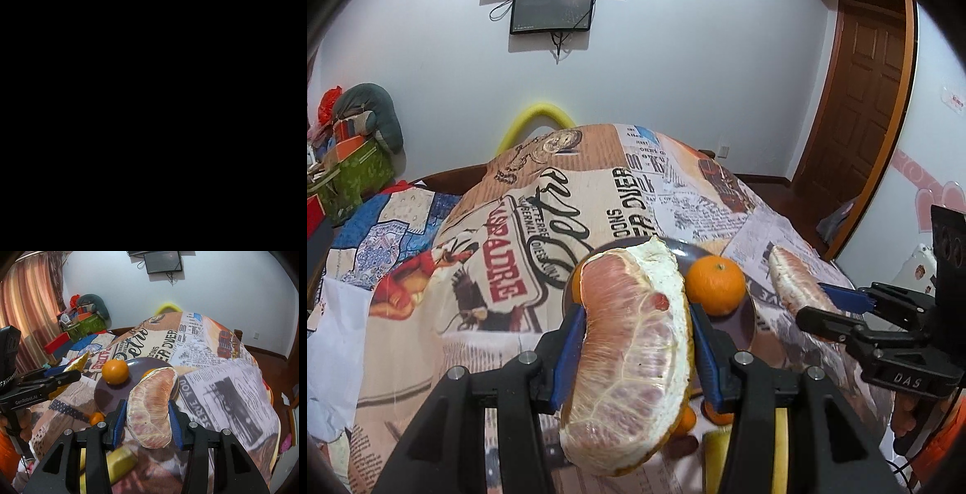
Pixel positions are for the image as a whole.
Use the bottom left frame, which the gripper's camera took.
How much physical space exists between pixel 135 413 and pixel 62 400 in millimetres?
263

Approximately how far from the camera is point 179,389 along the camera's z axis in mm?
238

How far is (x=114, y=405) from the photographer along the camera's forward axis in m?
0.232

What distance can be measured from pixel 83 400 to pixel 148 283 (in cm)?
141.7

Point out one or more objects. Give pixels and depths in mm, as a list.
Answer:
- orange (115, 372): 247 mm
- slimmer pomelo segment (152, 410): 111 mm
- dark plate (119, 395): 254 mm
- yellow-green stalk (115, 462): 119 mm

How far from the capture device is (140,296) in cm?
120.7

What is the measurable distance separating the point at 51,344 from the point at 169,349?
3.470 feet

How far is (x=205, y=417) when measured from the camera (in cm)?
17.6

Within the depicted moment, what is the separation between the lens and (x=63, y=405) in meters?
0.240

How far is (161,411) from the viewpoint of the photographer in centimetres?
11.3

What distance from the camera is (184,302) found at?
43.66 inches

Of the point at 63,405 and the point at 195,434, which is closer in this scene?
the point at 195,434

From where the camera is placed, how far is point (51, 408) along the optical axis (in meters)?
0.238

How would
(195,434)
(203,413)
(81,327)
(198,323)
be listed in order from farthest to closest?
(81,327) → (198,323) → (203,413) → (195,434)

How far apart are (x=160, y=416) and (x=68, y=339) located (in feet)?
3.991

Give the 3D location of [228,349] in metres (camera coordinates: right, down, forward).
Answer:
(0.292, -0.089, 0.330)

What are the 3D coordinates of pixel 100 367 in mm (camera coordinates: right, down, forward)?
(-141, -24, 340)

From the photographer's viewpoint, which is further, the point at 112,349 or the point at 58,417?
the point at 112,349
